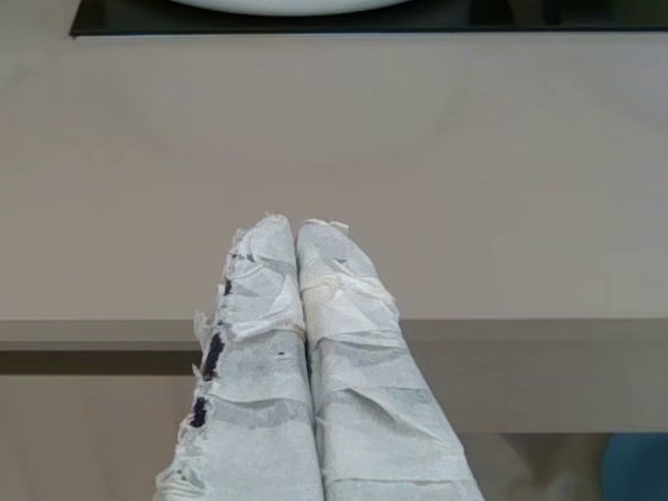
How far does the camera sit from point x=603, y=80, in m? 0.451
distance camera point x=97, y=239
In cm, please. 33.1
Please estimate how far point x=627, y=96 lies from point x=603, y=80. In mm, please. 18
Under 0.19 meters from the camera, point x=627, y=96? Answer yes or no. no
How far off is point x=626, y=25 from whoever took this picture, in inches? 19.5
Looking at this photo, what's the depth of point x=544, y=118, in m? 0.420
